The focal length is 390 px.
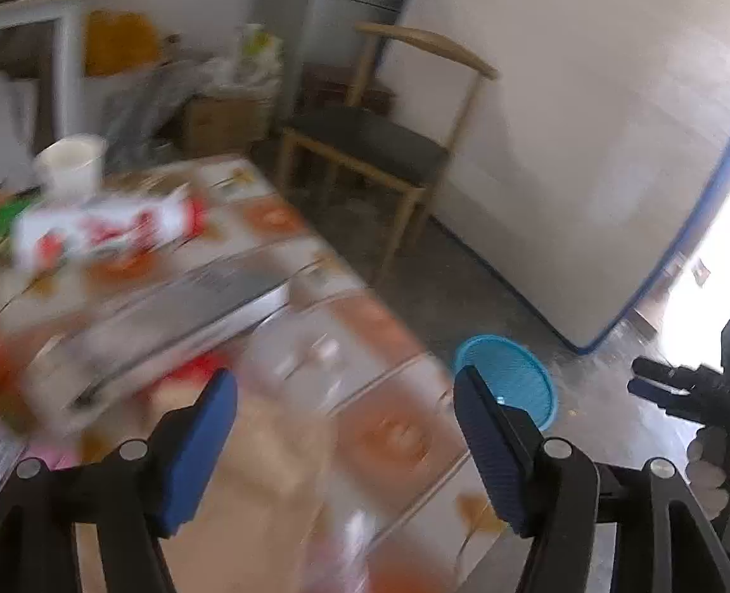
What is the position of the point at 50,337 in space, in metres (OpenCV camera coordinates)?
(-0.267, 0.039, 0.252)

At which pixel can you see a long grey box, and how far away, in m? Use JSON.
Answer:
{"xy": [174, 310], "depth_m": 0.263}

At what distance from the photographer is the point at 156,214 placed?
1.101 feet

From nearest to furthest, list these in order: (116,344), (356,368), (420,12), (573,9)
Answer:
(116,344), (356,368), (573,9), (420,12)

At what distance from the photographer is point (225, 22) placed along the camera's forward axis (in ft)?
5.25

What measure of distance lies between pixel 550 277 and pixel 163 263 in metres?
1.24

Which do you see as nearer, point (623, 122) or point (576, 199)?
point (623, 122)

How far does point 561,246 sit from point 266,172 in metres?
1.14

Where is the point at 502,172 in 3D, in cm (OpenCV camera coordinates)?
(49.7, -44.1, 128.9)

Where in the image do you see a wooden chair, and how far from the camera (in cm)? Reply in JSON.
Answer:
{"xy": [382, 146], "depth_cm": 93.7}

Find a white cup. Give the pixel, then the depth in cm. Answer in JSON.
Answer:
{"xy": [70, 164], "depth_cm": 31.2}

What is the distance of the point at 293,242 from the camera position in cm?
44.5

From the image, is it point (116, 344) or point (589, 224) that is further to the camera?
point (589, 224)

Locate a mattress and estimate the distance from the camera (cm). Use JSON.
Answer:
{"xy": [598, 94], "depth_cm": 95.4}

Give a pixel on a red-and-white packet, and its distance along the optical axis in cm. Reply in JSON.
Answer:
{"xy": [111, 229], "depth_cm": 30.3}

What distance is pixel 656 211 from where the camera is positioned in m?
0.93

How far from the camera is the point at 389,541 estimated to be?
230mm

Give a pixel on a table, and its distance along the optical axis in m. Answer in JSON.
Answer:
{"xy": [382, 438], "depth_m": 0.293}

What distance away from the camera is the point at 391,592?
20.2cm

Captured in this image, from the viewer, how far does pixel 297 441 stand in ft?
0.89

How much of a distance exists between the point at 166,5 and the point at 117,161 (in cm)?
111.6

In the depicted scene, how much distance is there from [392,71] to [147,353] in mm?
1702

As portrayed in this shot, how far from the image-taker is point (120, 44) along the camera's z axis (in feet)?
3.65
